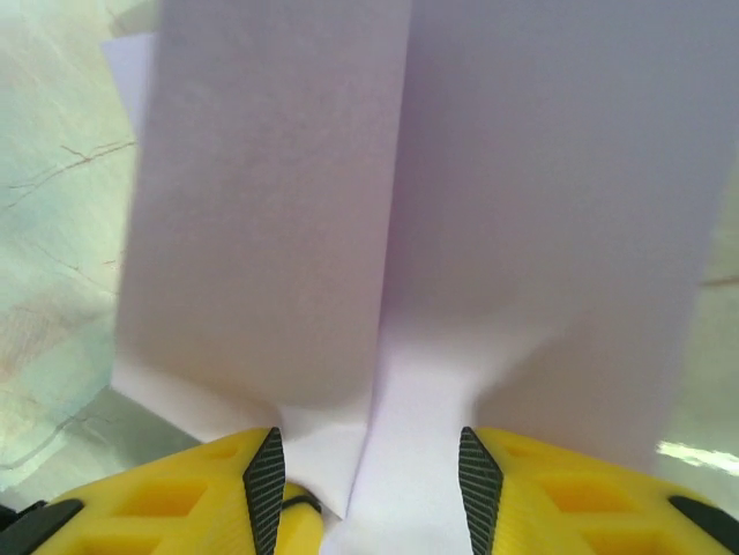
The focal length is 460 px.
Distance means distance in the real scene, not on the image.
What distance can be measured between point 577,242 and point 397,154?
31 mm

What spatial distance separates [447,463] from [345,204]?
6.5 centimetres

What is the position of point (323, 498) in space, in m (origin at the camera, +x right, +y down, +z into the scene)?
(-0.012, 0.065, 0.134)

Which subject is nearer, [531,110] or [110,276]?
[531,110]

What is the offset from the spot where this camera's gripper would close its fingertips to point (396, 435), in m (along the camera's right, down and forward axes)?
(0.006, 0.002, 0.015)

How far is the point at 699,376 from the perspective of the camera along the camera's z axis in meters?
0.070

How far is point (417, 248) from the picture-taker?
80 millimetres

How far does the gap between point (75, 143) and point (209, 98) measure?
44mm

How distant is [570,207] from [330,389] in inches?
2.58

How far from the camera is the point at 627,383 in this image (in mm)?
76

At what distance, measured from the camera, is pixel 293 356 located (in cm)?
10.2

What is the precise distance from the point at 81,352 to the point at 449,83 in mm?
152

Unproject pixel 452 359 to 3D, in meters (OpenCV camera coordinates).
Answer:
(0.017, 0.016, 0.089)

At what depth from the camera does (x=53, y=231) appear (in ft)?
0.409

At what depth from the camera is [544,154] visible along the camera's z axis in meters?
0.063

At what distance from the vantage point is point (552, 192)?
66 millimetres

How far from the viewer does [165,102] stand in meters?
0.086

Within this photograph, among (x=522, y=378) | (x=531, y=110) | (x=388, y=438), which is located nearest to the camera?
(x=531, y=110)

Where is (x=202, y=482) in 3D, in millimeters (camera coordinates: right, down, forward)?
(-25, 31, 69)

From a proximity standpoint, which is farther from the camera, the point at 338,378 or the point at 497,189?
the point at 338,378

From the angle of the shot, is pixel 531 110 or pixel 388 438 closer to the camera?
pixel 531 110

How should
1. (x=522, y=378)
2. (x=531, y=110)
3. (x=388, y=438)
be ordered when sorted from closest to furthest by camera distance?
(x=531, y=110), (x=522, y=378), (x=388, y=438)

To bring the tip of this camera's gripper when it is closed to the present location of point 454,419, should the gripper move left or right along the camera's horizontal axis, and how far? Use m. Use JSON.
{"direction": "right", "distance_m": 0.018}

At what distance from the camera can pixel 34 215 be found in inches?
4.90

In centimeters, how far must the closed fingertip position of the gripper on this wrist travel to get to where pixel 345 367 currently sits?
1.8

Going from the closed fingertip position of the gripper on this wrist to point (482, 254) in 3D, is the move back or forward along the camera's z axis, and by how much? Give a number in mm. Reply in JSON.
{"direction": "back", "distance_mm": 18}

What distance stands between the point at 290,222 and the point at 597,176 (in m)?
0.053
